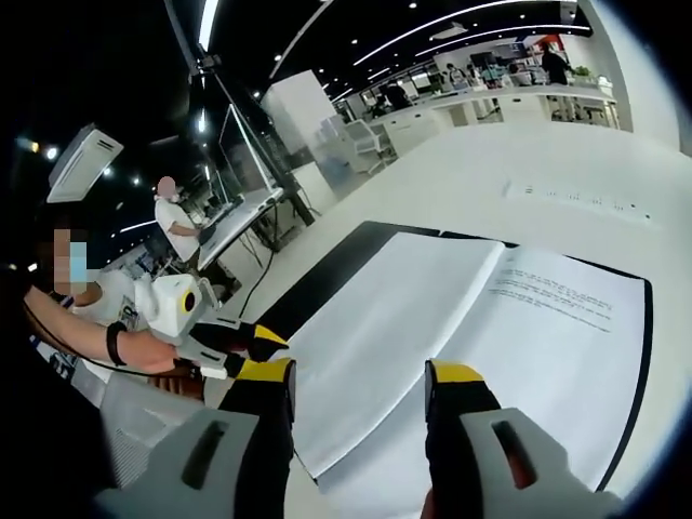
Q: Estimate the camera's range to the surface at (441, 277).
A. 10.2 centimetres
B. 15.6 centimetres
C. 23.8 centimetres
A: C
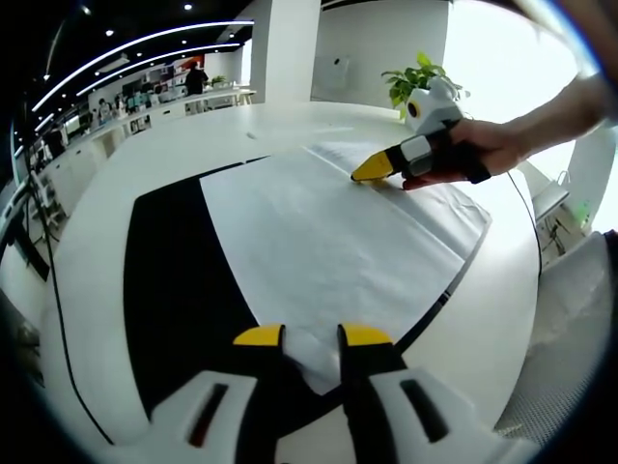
Q: Estimate the camera's range to the surface at (243, 243).
A. 17.3 centimetres
B. 66.8 centimetres
C. 8.8 centimetres
D. 34.0 centimetres
A: A
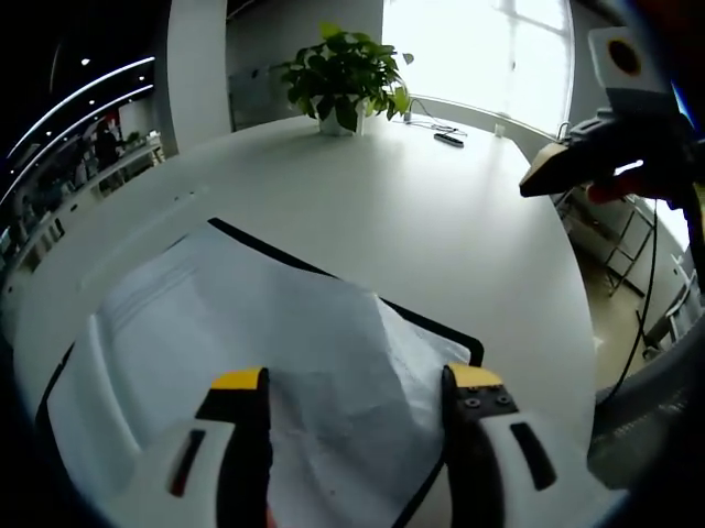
Q: Estimate the camera's range to the surface at (494, 254).
A. 42.9 centimetres
B. 10.6 centimetres
C. 21.4 centimetres
D. 86.3 centimetres
A: C
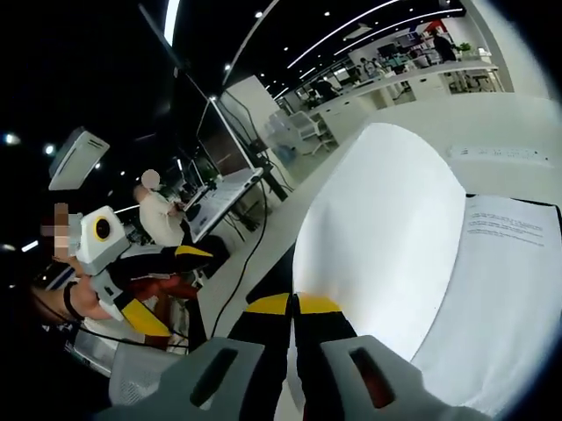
Q: Estimate the camera's range to the surface at (332, 294).
A. 2.7 centimetres
B. 11.0 centimetres
C. 5.5 centimetres
A: B
